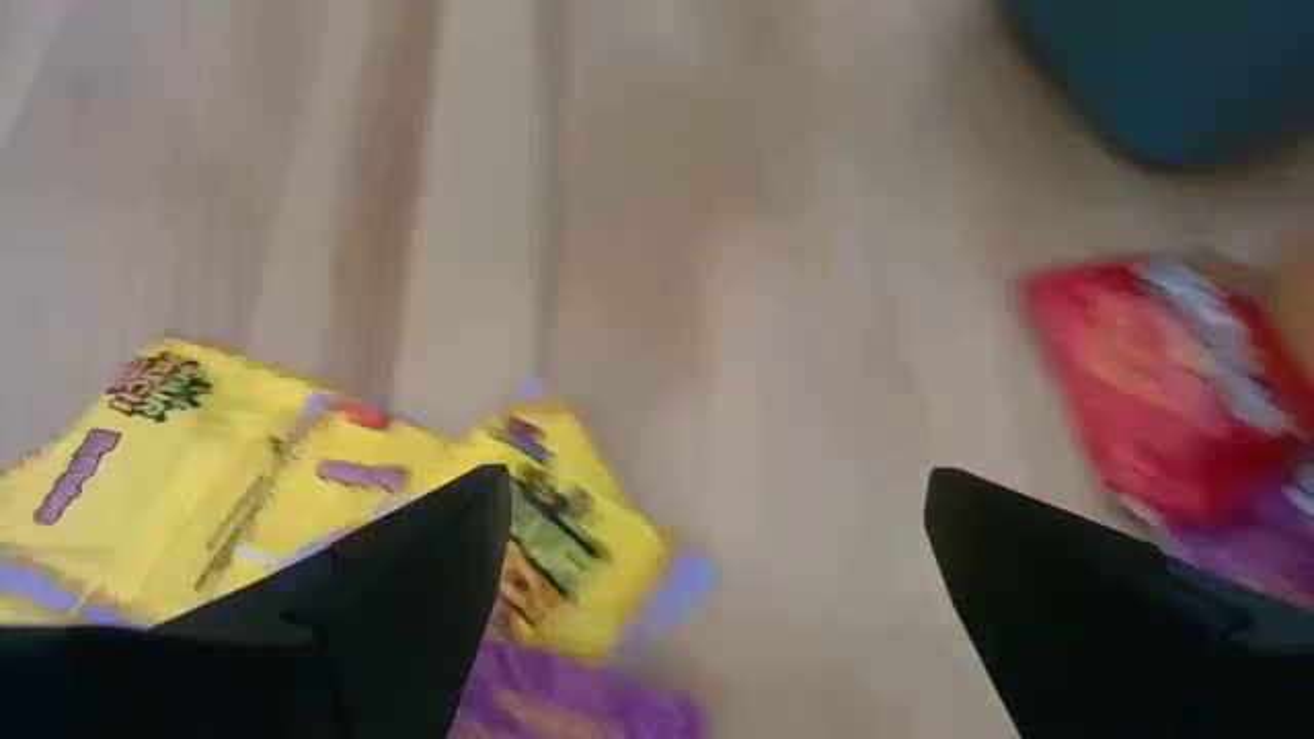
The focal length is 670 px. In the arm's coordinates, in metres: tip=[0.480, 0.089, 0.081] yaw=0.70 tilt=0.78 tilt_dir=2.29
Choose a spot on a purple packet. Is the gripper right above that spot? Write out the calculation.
Purple packet: at (536, 696)
Spot straight below the gripper: (703, 563)
Gap right in the picture: about -0.040 m
Gap up in the picture: about -0.033 m
Picture right, in the arm's axes = (cos(yaw), sin(yaw)) = (cos(0.70), sin(0.70)) = (0.765, 0.644)
Picture up, in the arm's axes = (-sin(yaw), cos(yaw)) = (-0.644, 0.765)
Move = gap right * picture right + gap up * picture up = -0.040 * (0.765, 0.644) + (-0.033) * (-0.644, 0.765) = (-0.009, -0.051) m
Goal = tip + move = (0.480, 0.089) + (-0.009, -0.051) = (0.471, 0.038) m
Length of the move = sqrt((-0.009)^2 + (-0.051)^2) = 0.052 m
Lined up (within 0.02 m)? 0.052 >= 0.02, so no
